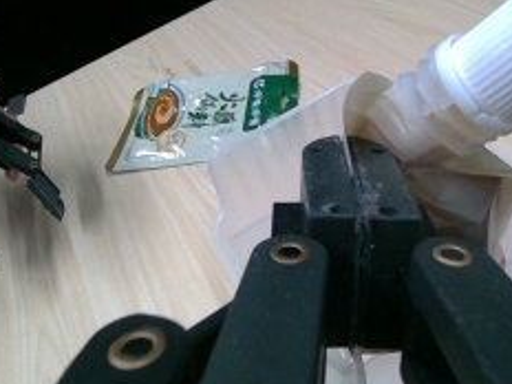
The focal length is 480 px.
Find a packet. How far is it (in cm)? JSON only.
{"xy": [193, 111], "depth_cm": 47.2}
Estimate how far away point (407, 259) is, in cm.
7.7
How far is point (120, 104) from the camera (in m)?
0.535
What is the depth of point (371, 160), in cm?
9.6
